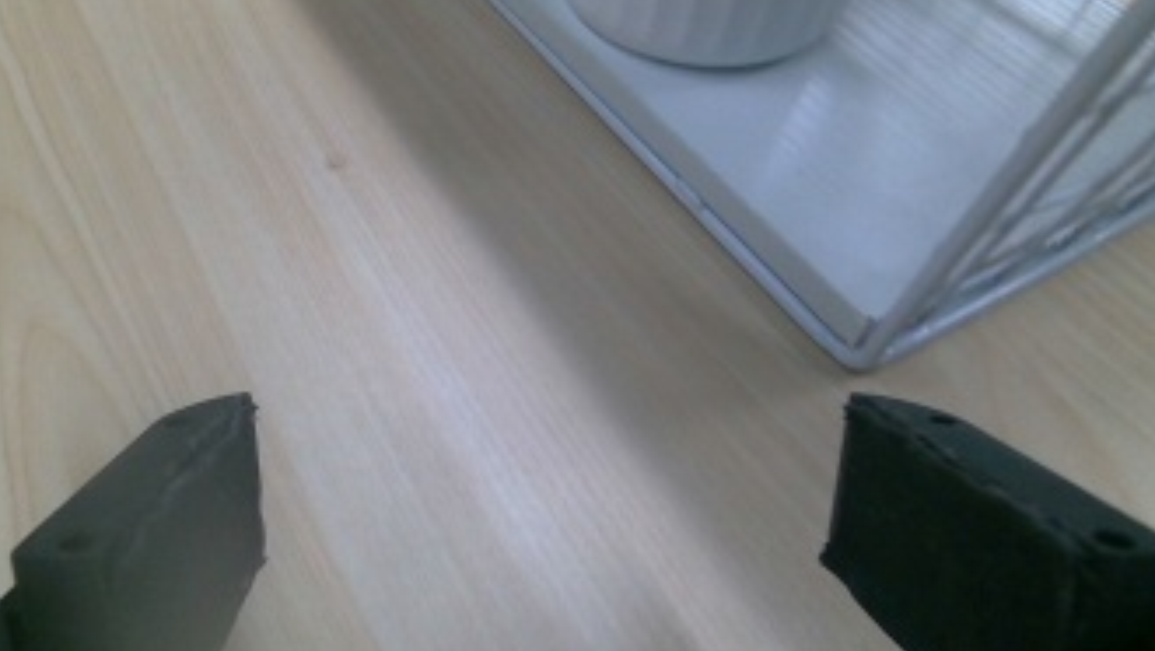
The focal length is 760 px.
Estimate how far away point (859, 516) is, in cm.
9.0
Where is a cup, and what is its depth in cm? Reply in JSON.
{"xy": [694, 15], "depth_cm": 18.1}
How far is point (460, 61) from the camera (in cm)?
22.3
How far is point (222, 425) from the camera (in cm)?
8.7
